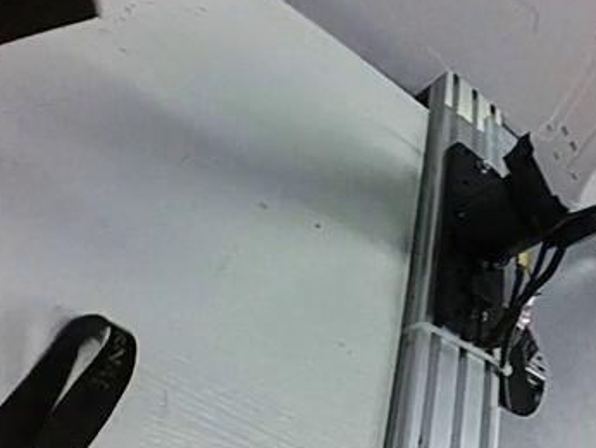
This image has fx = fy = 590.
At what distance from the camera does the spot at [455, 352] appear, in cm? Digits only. 42.5
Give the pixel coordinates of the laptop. not in frame
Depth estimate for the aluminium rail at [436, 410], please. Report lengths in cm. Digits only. 38.8
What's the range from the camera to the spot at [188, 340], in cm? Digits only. 32.5
